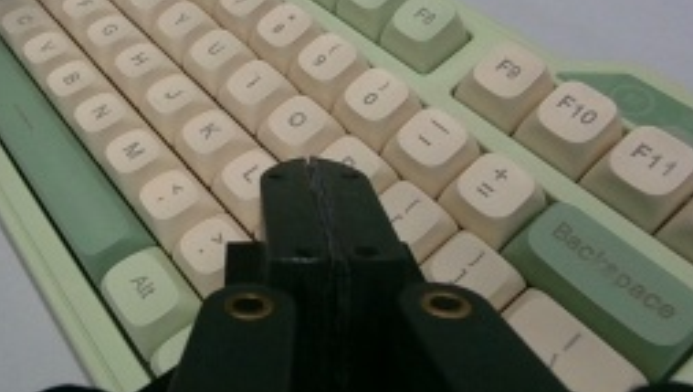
- What is the depth value of point 121,371? (in cm) Roughly is fine. Tell me briefly.
- Maybe 13 centimeters.
- Say which is more distant from the camera: point 373,86 or point 324,376. Tell me briefly.
- I'd go with point 373,86.
- Distance between point 612,20 and point 324,376 please
(in cm) Roughly is fine. Tell me briefly.
- Looks like 19 centimeters.
- Let me know the depth of point 346,53. (in cm) Roughly is fine. Tell me briefly.
- I'd say 16 centimeters.
- Looking at this photo, what's the depth of point 612,20? (in cm) Roughly is fine. Tell me briefly.
- 22 centimeters.
- distance camera point 47,179
(in cm) Roughly is fine. Tell me briefly.
- I'd say 15 centimeters.
- what is distance of point 404,187 to the camera
(in cm) Roughly is fine. Tell me briefly.
- It's 14 centimeters away.
